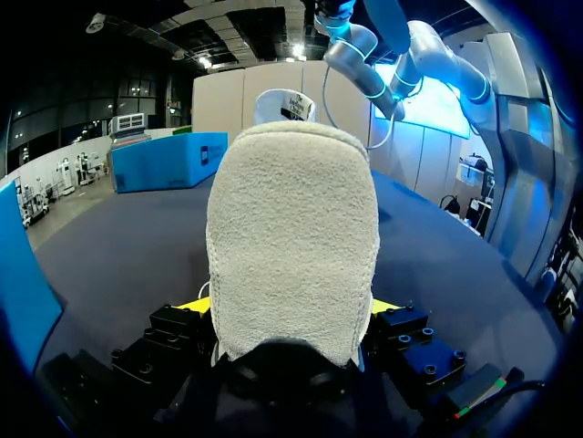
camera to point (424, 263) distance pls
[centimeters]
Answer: approx. 19.1 cm
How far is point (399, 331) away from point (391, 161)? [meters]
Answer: approx. 2.492 m
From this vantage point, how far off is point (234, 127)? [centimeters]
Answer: approx. 227.5 cm
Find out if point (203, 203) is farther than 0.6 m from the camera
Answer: no
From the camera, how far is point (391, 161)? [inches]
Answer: approx. 81.7 in
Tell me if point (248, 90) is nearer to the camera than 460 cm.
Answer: yes
